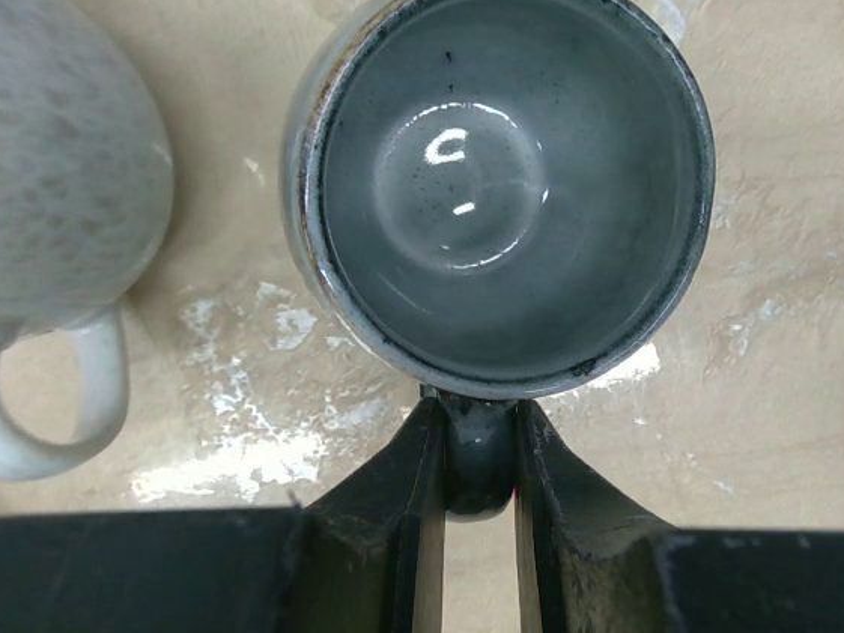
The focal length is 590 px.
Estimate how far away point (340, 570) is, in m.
0.045
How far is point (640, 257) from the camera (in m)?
0.114
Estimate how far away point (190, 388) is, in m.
0.205
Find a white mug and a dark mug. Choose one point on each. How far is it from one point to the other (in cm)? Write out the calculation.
White mug: at (81, 158), depth ~ 12.8 cm
Dark mug: at (497, 170), depth ~ 13.2 cm
Offset across the image ~ 9.1 cm
Depth offset = 13.2 - 12.8 = 0.4 cm
Total distance = sqrt(offset across the image**2 + depth offset**2) = sqrt(9.1**2 + 0.4**2) = 9.1 cm
